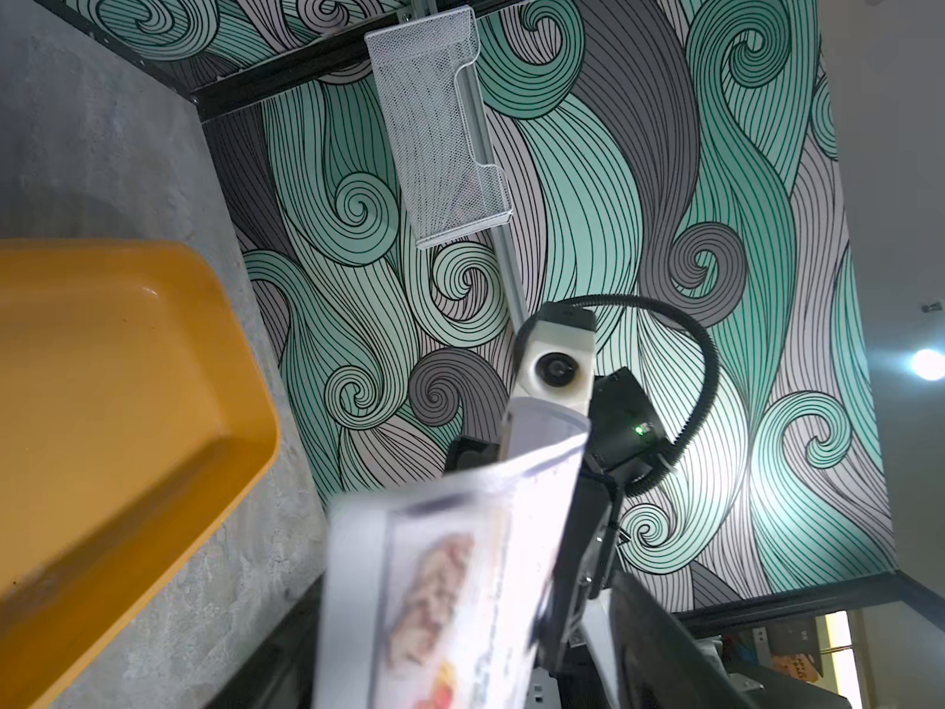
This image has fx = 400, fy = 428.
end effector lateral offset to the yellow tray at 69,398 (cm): left 35.2
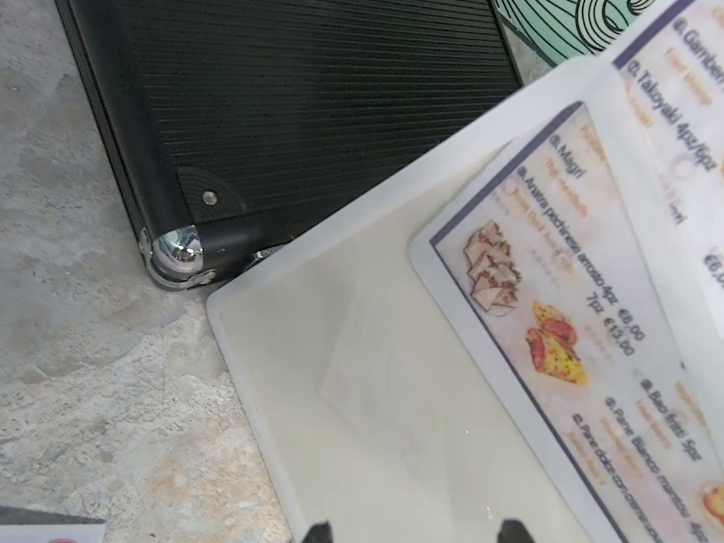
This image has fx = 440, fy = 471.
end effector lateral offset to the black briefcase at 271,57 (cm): left 7.8
